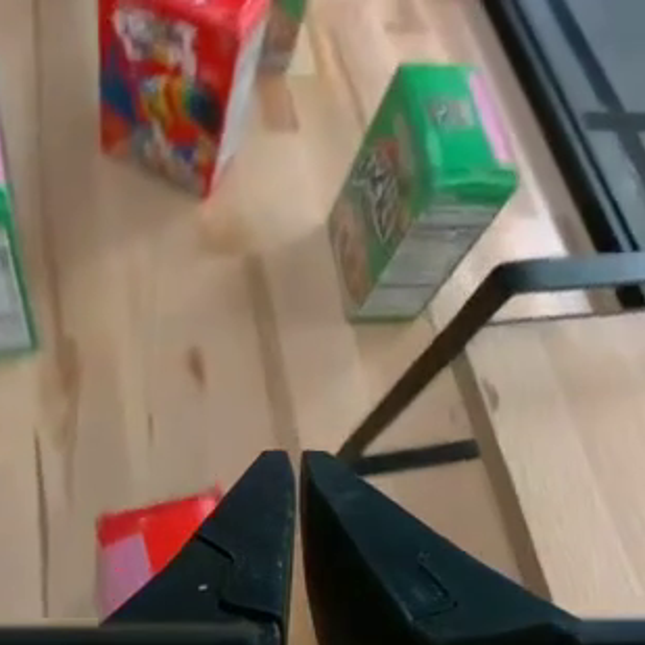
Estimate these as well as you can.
(1) Tell me the distance between the red box near x=180, y=44 and the green cereal box near x=431, y=180. Measure in cm. A rough figure will do.
Solution: About 14 centimeters.
(2) Quick question, how long is the green cereal box near x=431, y=180 in cm? A rough figure will do.
Solution: About 13 centimeters.
(3) how far away is the green cereal box near x=431, y=180 from the camera in this shot
Measure in cm. A rough figure will do.
Solution: About 29 centimeters.
